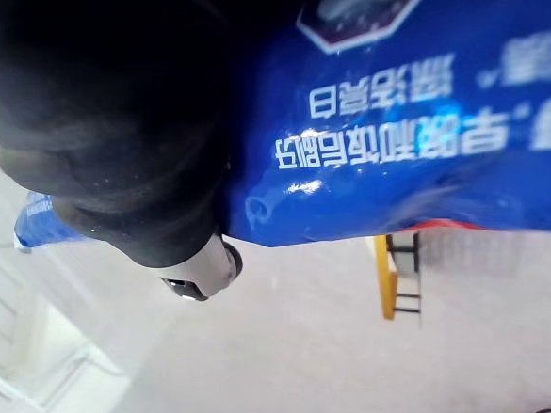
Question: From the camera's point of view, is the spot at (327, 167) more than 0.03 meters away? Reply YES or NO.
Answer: YES

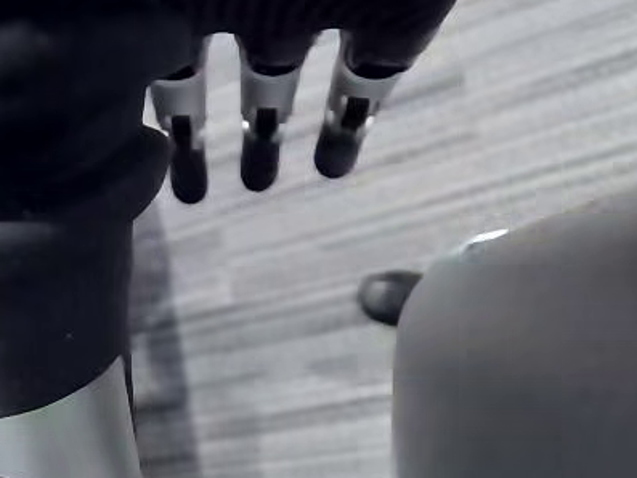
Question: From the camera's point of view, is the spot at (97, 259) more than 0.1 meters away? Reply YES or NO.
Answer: NO

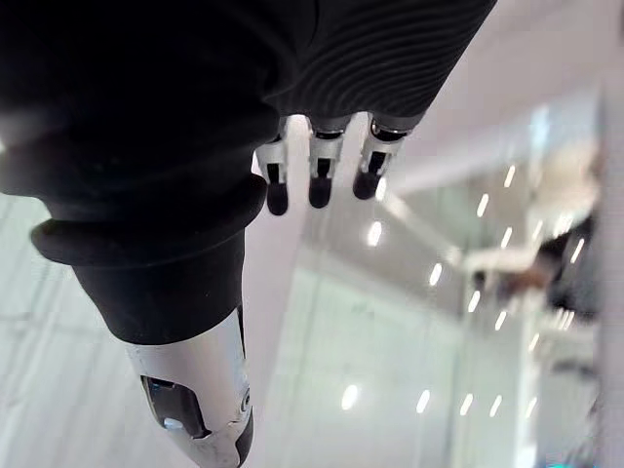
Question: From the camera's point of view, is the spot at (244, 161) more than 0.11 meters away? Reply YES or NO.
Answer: NO

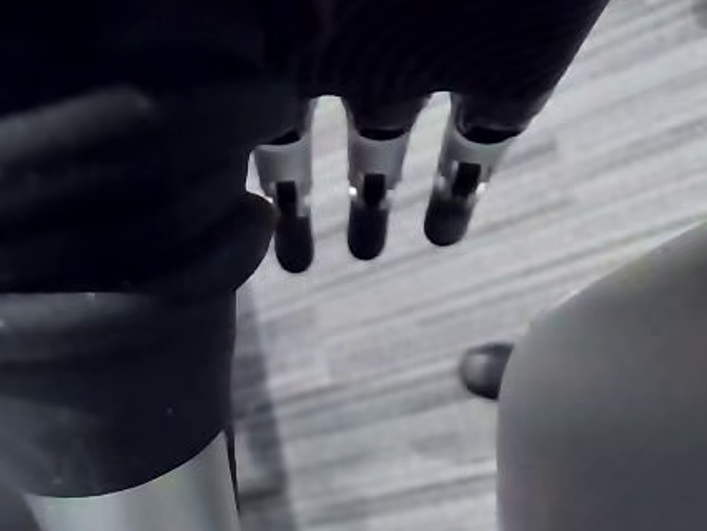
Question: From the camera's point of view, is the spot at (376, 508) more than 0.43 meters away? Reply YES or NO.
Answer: YES

